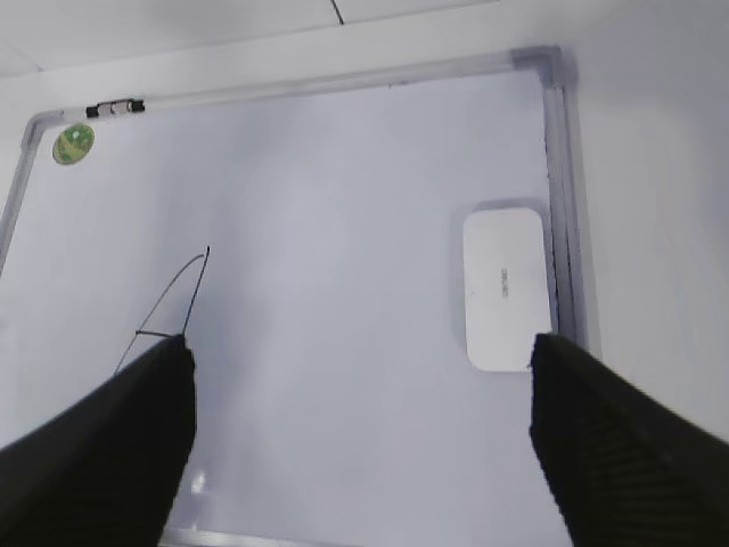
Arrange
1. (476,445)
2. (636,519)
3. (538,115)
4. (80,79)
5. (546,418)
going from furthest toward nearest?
1. (80,79)
2. (538,115)
3. (476,445)
4. (546,418)
5. (636,519)

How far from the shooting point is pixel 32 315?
584mm

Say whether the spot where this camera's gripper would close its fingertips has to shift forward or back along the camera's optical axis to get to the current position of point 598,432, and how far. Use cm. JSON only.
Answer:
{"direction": "back", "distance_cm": 3.0}

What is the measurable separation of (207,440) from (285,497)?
86 mm

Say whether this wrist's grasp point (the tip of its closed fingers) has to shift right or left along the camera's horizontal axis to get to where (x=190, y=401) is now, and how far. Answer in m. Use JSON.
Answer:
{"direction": "left", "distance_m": 0.036}

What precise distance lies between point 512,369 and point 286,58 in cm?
40.7

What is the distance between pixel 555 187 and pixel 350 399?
24.8 cm

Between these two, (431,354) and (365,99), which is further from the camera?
(365,99)

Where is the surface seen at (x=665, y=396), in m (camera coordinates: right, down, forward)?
(0.217, 0.104, 0.411)

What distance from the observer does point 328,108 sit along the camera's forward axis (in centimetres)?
57.0

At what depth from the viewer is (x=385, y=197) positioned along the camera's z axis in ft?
1.699

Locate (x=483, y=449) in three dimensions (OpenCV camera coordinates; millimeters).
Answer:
(88, 148, 423)

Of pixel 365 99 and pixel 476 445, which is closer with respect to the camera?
pixel 476 445

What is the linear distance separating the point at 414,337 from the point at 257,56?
1.202 ft

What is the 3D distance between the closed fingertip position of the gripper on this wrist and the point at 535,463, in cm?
34.0

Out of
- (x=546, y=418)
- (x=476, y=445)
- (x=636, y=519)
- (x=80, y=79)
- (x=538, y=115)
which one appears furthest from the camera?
(x=80, y=79)

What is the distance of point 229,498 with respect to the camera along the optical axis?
463 millimetres

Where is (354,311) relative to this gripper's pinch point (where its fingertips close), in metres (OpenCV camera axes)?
(-0.010, 0.026, 0.367)

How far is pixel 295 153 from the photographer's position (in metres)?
0.563

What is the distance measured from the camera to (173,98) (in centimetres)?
63.3

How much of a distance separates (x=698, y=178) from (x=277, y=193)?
0.369 m

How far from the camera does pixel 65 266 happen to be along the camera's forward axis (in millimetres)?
594

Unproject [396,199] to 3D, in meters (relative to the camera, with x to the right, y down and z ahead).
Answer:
(0.027, -0.049, 0.514)

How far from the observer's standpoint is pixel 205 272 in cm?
54.3

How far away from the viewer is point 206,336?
0.519m

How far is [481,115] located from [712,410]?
0.302 m

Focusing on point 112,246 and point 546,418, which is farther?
point 112,246
